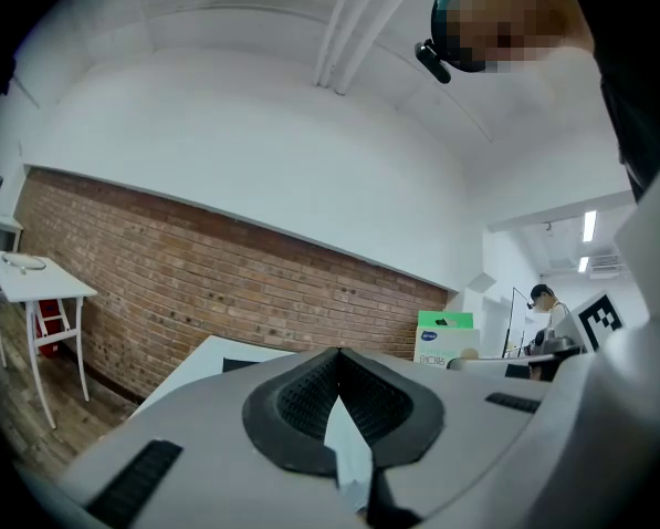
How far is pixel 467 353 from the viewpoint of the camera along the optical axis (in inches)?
5.37

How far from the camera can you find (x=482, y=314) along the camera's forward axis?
1.528 m

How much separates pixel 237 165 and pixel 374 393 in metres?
1.103

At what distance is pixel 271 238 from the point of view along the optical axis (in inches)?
38.26

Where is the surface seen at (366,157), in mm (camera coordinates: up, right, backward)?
(794, 264, -1097)

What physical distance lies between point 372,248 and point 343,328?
1.841 feet

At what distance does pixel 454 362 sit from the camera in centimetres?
13.2

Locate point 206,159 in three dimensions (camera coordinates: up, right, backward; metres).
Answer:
(0.591, -0.707, -0.738)

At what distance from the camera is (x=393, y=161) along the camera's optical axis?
1.188 m

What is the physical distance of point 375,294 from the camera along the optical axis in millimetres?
1177

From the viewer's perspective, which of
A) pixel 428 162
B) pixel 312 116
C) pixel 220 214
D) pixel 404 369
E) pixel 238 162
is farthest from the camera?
pixel 428 162

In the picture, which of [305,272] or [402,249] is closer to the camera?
[305,272]

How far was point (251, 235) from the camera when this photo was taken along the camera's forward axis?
3.066 ft

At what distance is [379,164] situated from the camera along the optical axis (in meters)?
1.132

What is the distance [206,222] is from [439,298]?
1.960m

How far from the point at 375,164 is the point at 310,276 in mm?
949

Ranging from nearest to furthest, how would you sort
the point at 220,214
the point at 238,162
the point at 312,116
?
the point at 238,162, the point at 220,214, the point at 312,116

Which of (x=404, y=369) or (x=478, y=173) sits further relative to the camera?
(x=478, y=173)

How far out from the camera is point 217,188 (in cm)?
75.9

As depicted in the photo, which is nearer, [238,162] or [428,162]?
[238,162]

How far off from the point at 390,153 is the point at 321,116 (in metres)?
0.627

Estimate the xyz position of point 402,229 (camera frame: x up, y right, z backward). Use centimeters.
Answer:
(25.8, 53.4, -114.7)

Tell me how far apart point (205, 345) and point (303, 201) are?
0.905 metres
